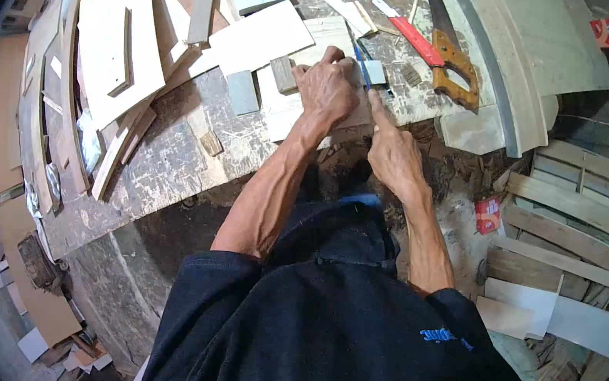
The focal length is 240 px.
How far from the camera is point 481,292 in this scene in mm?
1487

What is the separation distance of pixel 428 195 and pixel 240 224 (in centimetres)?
24.4

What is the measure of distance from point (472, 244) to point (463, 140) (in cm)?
143.7

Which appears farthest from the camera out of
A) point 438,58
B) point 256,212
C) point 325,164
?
point 325,164

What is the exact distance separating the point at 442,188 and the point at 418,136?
1.216 feet

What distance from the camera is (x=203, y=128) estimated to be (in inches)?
16.02

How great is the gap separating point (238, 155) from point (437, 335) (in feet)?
1.324

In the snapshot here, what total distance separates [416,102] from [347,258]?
1.039ft

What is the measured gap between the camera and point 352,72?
0.354 meters

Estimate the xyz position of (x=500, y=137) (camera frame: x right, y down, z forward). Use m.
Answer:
(0.446, -0.128, 0.396)

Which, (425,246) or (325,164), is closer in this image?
(425,246)

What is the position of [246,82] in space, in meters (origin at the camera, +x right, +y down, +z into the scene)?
(-0.101, -0.185, 0.370)

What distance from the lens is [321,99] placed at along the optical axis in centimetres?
30.4

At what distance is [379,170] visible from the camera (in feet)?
1.030

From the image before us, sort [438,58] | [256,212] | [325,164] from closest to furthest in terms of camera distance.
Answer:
[256,212]
[438,58]
[325,164]

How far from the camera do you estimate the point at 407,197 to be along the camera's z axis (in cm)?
29.0

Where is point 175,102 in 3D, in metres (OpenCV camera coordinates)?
(-0.254, -0.174, 0.393)

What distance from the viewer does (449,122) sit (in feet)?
1.301

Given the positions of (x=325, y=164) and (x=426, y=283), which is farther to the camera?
(x=325, y=164)

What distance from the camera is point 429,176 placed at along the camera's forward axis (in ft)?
4.242

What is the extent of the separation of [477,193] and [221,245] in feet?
5.334

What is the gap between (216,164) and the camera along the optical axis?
41.9 centimetres
